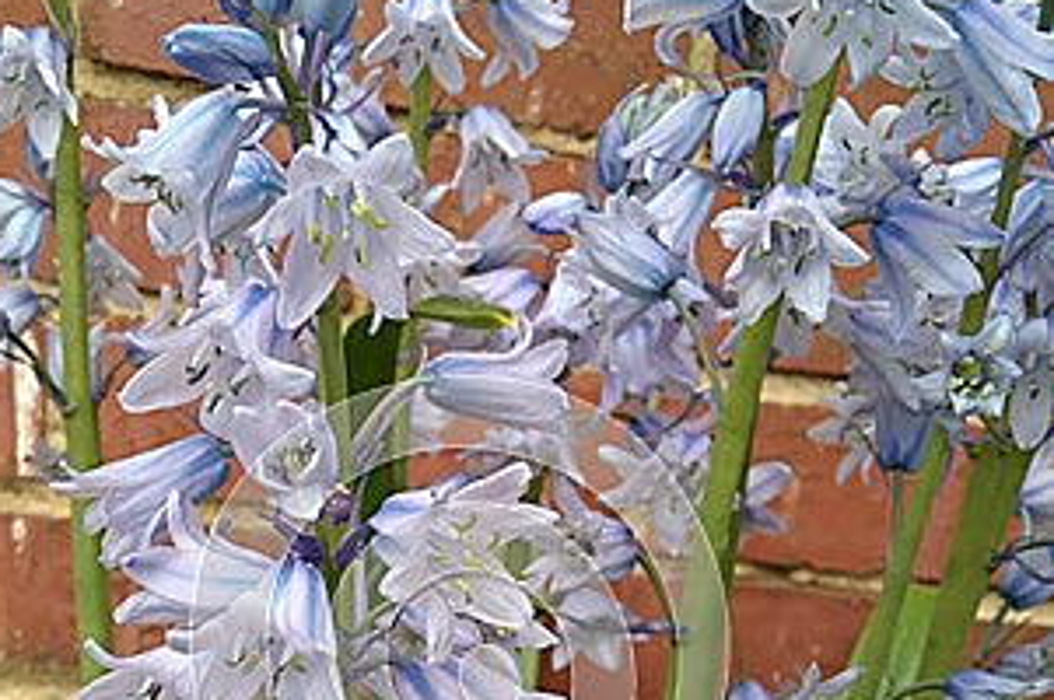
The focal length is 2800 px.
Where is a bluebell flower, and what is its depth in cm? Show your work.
Position in the image: (852, 8)
Endpoints: (751, 8), (922, 1)
Size in pixels = sqrt((922 - 751)^2 + (8 - 1)^2) = 171 px
Actual size ≈ 3.2 cm
Distance = focal length * actual size / size in pixels = 2800 * 3.2 / 171 = 52.4 cm
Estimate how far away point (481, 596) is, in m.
0.496
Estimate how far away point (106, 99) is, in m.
0.764
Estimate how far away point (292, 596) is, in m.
0.482
